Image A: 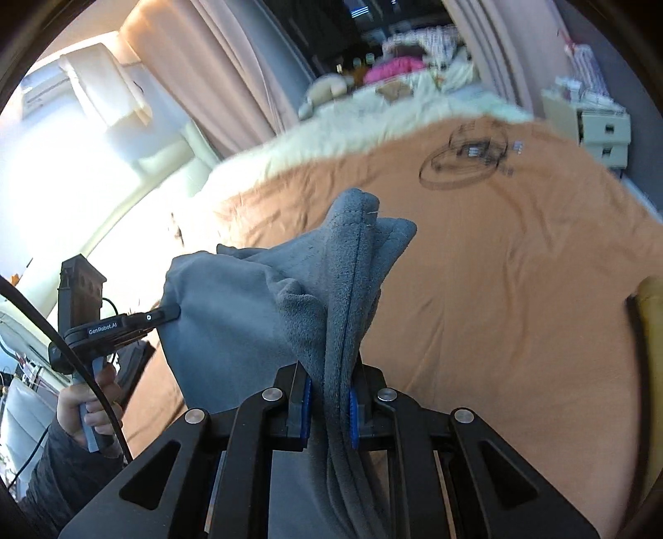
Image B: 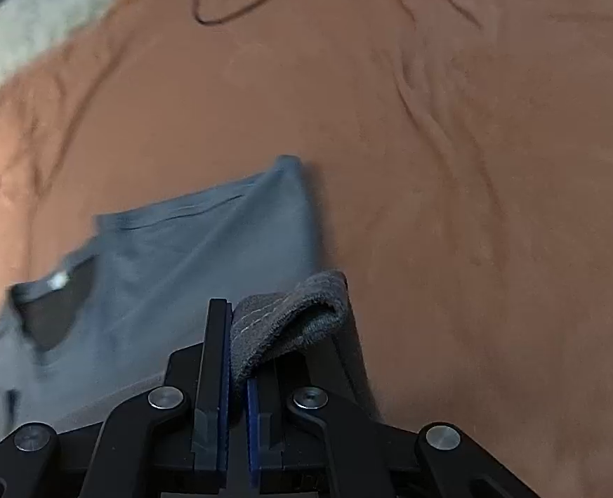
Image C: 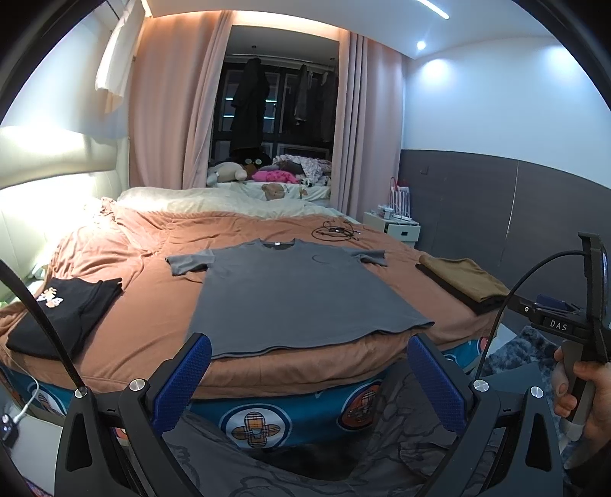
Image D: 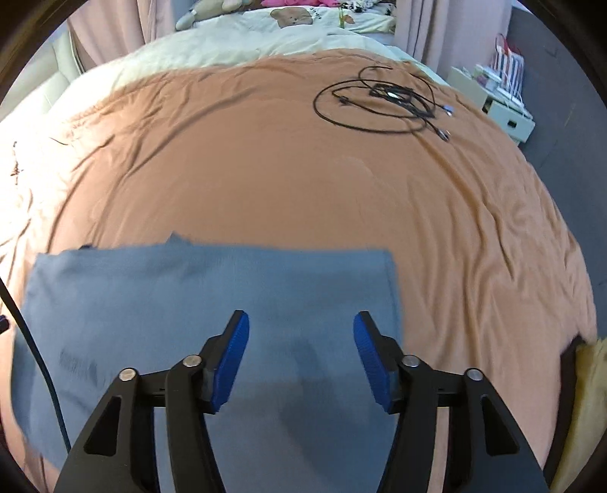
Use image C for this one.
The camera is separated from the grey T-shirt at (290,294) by 625 millimetres.
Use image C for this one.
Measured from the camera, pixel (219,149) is 2420 millimetres away.
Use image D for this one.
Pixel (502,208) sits 241 millimetres from the camera.
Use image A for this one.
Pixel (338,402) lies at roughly 86 millimetres from the camera.
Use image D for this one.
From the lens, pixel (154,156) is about 286 millimetres away.
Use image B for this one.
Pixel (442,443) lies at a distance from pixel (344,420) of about 19 millimetres.
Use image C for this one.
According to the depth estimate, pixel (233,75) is 2065 millimetres from the camera.
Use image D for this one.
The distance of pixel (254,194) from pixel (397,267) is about 163 millimetres.
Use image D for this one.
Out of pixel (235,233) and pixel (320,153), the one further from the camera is pixel (320,153).
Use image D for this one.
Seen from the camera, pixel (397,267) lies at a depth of 209 millimetres.
